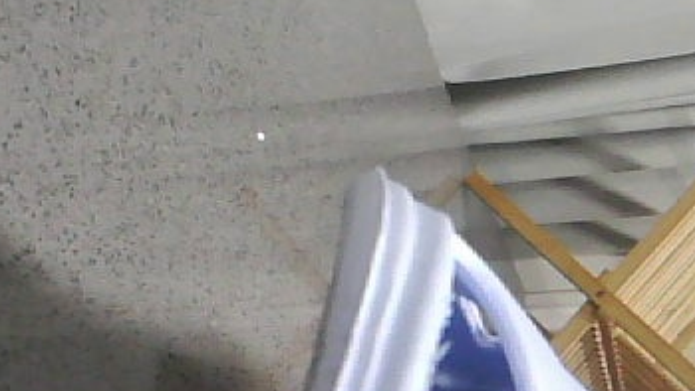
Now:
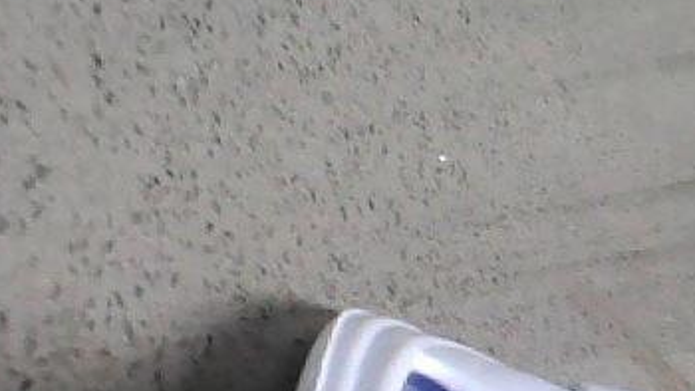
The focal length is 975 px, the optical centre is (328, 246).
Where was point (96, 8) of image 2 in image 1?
out of view
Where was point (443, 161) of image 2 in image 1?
out of view
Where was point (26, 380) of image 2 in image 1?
out of view
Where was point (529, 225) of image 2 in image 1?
out of view
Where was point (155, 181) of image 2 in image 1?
out of view
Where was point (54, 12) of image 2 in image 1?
out of view
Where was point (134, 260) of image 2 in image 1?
out of view
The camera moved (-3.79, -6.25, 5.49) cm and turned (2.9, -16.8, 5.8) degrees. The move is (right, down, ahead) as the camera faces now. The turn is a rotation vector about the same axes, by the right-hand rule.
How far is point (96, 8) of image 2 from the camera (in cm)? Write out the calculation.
Match in image 1: out of view, so can't triangulate
Estimated depth: about 16.8 cm
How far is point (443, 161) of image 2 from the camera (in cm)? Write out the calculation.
Match in image 1: out of view, so can't triangulate
Estimated depth: about 26.7 cm
